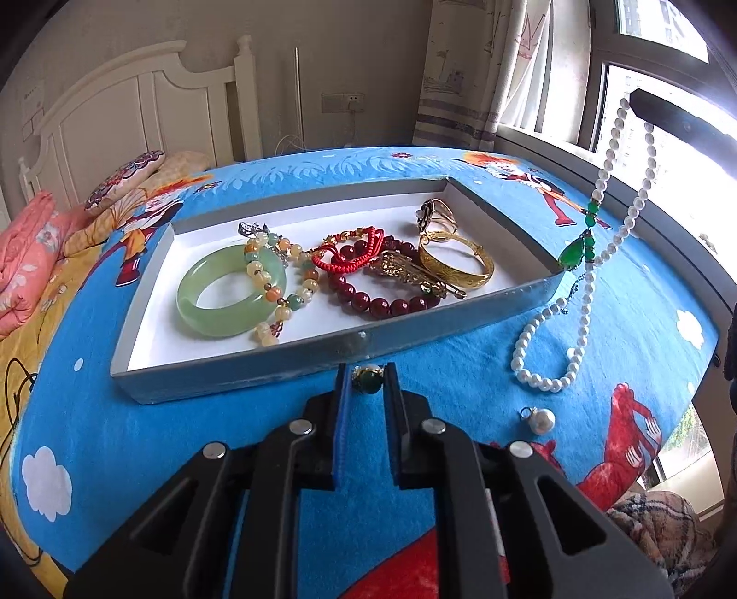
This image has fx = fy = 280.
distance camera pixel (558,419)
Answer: around 12.2 centimetres
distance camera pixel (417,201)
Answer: around 28.5 centimetres
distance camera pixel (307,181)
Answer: around 35.2 centimetres
